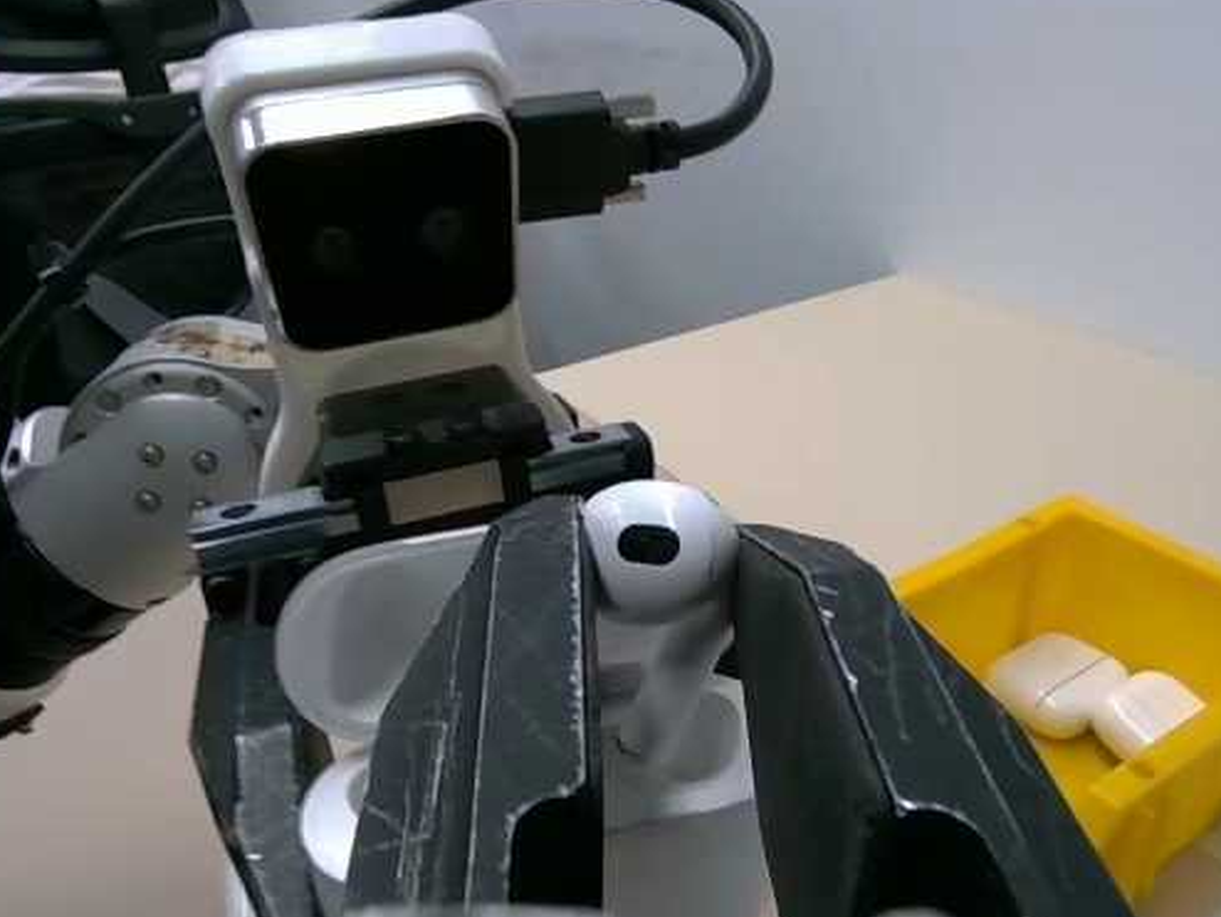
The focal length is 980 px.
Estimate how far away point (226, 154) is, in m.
0.135
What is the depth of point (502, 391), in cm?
15.8
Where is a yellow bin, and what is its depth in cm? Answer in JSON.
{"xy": [1071, 569], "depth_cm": 40.4}
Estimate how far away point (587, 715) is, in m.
0.064
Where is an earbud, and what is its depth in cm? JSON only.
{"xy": [663, 542], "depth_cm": 9.8}
